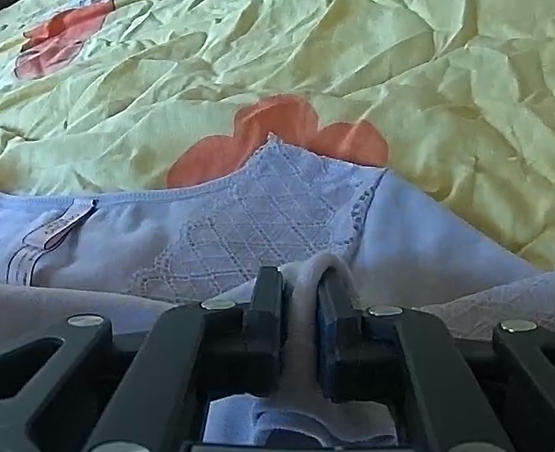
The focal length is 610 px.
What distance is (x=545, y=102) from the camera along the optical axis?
0.230m

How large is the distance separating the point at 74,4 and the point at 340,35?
34.1 centimetres

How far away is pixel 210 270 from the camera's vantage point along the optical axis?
0.208m

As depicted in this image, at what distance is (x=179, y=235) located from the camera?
22.7 cm

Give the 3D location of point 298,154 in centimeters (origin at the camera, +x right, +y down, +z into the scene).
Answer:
(0.8, -2.8, 23.6)

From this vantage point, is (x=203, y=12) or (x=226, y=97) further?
(x=203, y=12)

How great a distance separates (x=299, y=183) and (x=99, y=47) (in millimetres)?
267

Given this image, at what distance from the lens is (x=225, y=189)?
0.784 ft

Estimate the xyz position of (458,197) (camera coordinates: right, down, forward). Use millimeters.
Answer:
(62, -9, 202)

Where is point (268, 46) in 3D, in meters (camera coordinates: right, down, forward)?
(-0.006, -0.104, 0.343)

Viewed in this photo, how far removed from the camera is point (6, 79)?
419 millimetres

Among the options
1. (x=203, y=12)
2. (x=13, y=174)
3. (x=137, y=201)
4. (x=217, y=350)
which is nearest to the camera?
(x=217, y=350)

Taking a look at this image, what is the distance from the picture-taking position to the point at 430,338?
0.284 ft

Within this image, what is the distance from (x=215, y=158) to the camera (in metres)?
0.259

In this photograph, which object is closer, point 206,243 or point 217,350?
point 217,350

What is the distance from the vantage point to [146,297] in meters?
0.206

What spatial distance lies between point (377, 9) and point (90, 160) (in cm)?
18.6

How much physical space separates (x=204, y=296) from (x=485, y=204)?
9.8 centimetres

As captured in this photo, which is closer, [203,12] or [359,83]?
[359,83]

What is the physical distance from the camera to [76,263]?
231mm

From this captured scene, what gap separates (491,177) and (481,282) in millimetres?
54

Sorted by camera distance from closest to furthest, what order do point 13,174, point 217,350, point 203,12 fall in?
point 217,350
point 13,174
point 203,12

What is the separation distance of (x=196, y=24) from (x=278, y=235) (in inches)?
9.63
